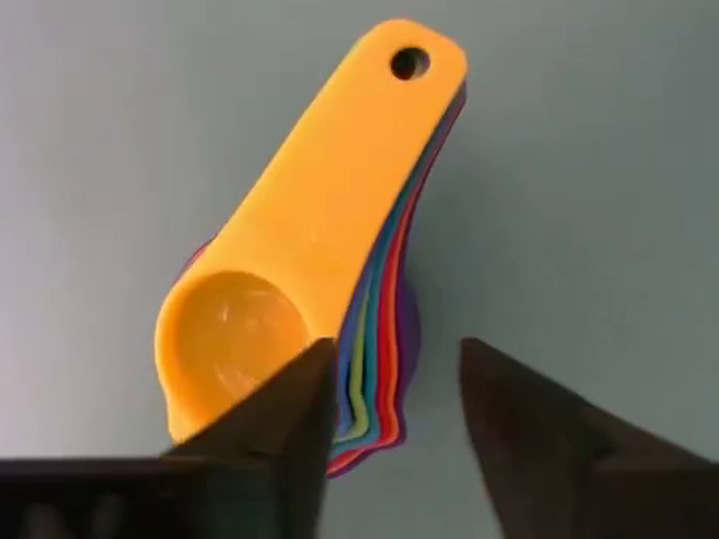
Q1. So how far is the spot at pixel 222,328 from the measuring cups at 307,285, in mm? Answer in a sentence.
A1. A string stretched from the spot at pixel 222,328 to the measuring cups at 307,285 would measure 33 mm.

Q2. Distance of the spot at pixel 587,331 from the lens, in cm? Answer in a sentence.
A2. Measured from the camera, the spot at pixel 587,331 is 16.5 cm away.

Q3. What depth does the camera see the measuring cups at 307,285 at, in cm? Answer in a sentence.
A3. The range from the camera to the measuring cups at 307,285 is 11.5 cm.

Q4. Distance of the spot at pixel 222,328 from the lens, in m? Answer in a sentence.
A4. The range from the camera to the spot at pixel 222,328 is 0.132 m.

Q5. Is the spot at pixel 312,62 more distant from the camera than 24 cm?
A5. Nope.

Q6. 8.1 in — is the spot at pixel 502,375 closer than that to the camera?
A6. Yep.

